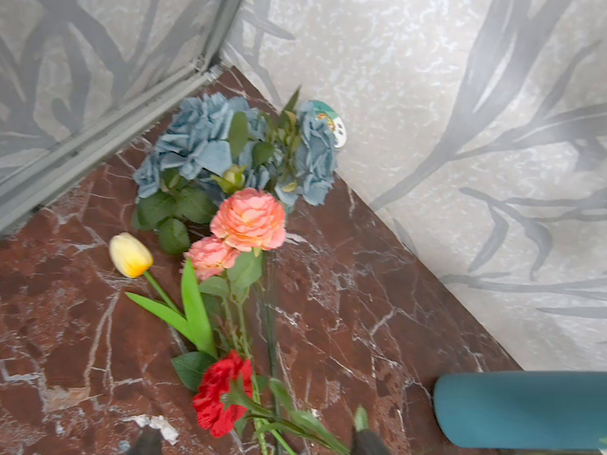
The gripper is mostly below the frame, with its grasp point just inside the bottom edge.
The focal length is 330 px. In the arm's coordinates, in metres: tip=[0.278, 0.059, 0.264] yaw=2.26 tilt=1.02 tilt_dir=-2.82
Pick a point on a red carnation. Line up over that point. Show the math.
Red carnation: pixel (216, 417)
Going straight down, the gripper lands at: (116, 436)
Error right in the picture ≈ 0.072 m
Error up in the picture ≈ 0.013 m
Picture right, in the arm's axes = (cos(yaw), sin(yaw)) = (cos(2.26), sin(2.26)) = (-0.636, 0.772)
Picture up, in the arm's axes = (-sin(yaw), cos(yaw)) = (-0.772, -0.636)
Move = error right · picture right + error up · picture up = 0.072 · (-0.636, 0.772) + 0.013 · (-0.772, -0.636) = (-0.056, 0.047) m
New position = tip + move = (0.278, 0.059) + (-0.056, 0.047) = (0.222, 0.106) m
Distance to move = √((-0.056)² + 0.047²) = 0.073 m
Lined up to begin with (within 0.02 m)? 0.073 ≥ 0.02, so no
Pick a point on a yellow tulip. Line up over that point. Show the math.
Yellow tulip: pixel (131, 257)
Going straight down, the gripper lands at: (116, 436)
Error right in the picture ≈ -0.017 m (as if seen from straight overhead; perspective puts the point's pixel right of the landing spot)
Error up in the picture ≈ 0.150 m
Picture right, in the arm's axes = (cos(yaw), sin(yaw)) = (cos(2.26), sin(2.26)) = (-0.636, 0.772)
Picture up, in the arm's axes = (-sin(yaw), cos(yaw)) = (-0.772, -0.636)
Move = error right · picture right + error up · picture up = -0.017 · (-0.636, 0.772) + 0.150 · (-0.772, -0.636) = (-0.105, -0.109) m
New position = tip + move = (0.278, 0.059) + (-0.105, -0.109) = (0.173, -0.050) m
Distance to move = √((-0.105)² + (-0.109)²) = 0.151 m
Lined up to begin with (within 0.02 m)? 0.151 ≥ 0.02, so no
